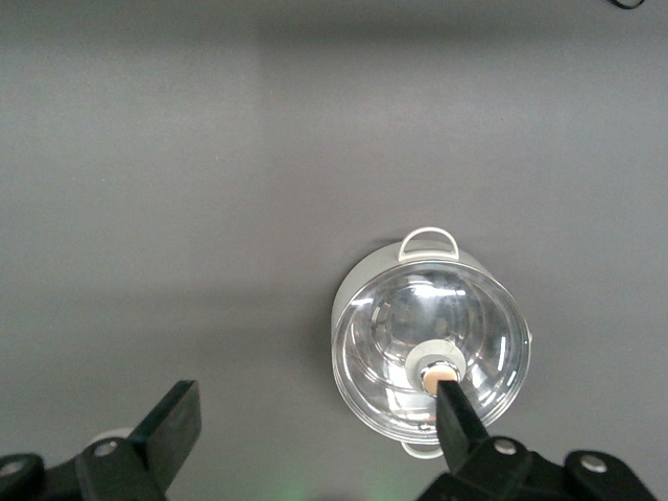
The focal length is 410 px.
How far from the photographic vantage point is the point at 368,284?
0.488 m

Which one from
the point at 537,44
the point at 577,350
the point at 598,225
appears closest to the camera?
the point at 537,44

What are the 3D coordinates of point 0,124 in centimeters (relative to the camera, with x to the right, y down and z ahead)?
(-47.8, -18.1, 56.9)

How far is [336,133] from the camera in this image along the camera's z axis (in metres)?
0.565

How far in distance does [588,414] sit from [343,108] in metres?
0.616

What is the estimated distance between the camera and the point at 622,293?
1.986 ft

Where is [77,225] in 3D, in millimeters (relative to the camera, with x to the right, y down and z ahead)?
(-387, -39, 597)

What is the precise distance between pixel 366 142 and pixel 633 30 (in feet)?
1.247

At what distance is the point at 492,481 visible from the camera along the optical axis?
9.1 centimetres

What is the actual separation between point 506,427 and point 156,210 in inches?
25.48

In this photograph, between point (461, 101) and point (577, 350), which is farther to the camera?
point (577, 350)

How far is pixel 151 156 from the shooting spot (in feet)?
1.887

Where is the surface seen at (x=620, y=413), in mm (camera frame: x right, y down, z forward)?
(457, 261, 645)

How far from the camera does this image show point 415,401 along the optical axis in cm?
56.7

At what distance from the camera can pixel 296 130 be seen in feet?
1.855

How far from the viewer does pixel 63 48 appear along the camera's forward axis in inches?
21.59

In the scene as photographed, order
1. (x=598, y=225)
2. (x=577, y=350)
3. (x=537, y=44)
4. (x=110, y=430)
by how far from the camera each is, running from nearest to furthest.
(x=537, y=44), (x=598, y=225), (x=577, y=350), (x=110, y=430)

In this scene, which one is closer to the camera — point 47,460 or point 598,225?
point 598,225

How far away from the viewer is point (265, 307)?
2.029ft

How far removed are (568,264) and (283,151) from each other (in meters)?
0.451

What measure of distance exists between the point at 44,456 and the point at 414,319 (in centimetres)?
66.1

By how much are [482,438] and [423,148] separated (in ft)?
1.651
